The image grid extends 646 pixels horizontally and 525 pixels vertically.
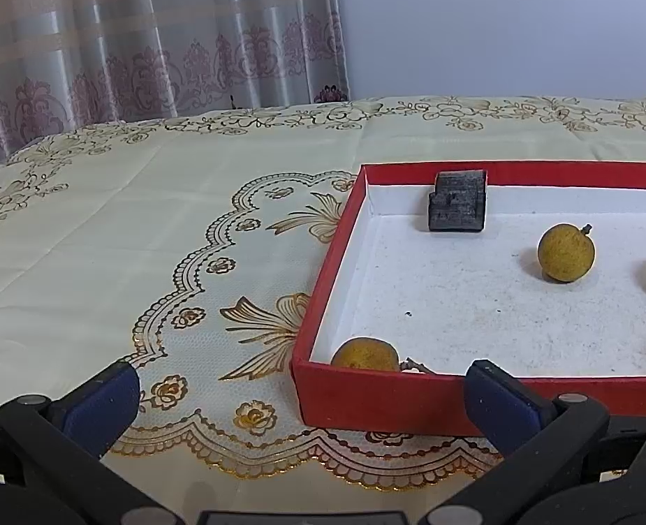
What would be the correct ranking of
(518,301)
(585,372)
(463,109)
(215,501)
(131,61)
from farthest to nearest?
(131,61), (463,109), (518,301), (585,372), (215,501)

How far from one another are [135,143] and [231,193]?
0.688ft

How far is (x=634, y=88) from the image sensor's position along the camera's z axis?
0.963 metres

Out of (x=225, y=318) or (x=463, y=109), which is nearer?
(x=225, y=318)

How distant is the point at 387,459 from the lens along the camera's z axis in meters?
0.179

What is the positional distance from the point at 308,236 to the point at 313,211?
3.5cm

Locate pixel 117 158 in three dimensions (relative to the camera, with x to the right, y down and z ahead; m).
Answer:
(-0.218, -0.110, 0.518)

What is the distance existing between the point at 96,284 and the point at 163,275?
0.147 feet

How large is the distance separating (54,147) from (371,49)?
2.962ft

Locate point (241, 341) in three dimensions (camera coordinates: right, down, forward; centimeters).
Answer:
(-3.9, 3.8, 24.5)

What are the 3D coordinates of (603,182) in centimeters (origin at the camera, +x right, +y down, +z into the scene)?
(18.2, -5.0, 30.2)

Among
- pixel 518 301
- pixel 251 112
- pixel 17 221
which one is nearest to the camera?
pixel 518 301

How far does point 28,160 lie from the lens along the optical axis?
0.557 m

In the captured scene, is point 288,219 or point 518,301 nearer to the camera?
point 518,301

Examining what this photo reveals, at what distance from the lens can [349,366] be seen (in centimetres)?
18.9

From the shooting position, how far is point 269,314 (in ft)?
0.861

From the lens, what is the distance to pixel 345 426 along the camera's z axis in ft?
0.624

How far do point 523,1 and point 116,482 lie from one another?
1207mm

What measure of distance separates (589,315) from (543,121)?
0.325 m

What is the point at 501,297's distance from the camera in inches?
9.80

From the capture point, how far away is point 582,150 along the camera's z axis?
1.354ft

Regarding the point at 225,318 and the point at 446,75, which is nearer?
the point at 225,318

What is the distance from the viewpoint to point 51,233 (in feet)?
1.237
